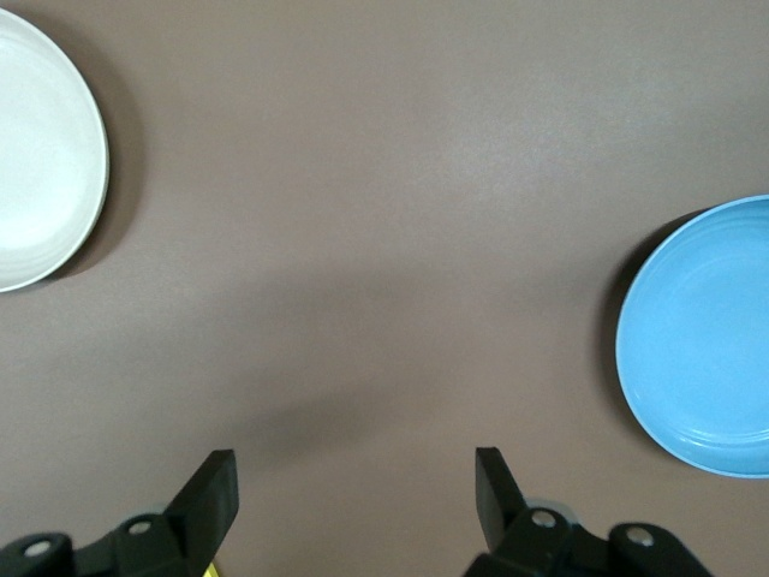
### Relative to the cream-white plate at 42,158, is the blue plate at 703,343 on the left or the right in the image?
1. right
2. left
1

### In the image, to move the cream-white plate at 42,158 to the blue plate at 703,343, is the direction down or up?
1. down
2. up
1

